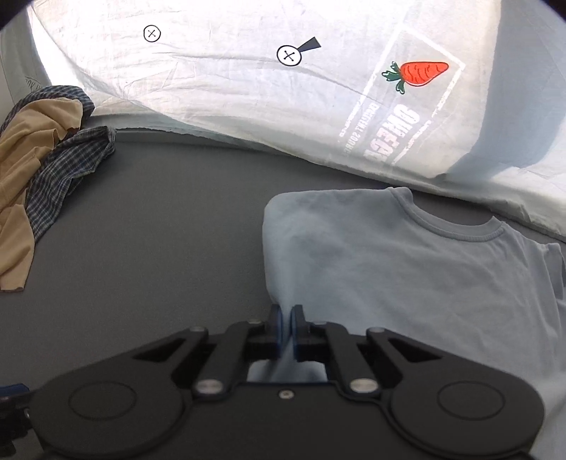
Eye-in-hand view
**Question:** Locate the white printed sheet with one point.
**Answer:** <318, 92>

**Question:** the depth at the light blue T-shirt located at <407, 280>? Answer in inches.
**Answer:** 8.9

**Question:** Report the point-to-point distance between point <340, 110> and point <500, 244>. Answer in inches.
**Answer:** 10.3

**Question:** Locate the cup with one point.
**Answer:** not in view

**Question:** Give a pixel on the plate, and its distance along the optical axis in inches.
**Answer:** plate not found

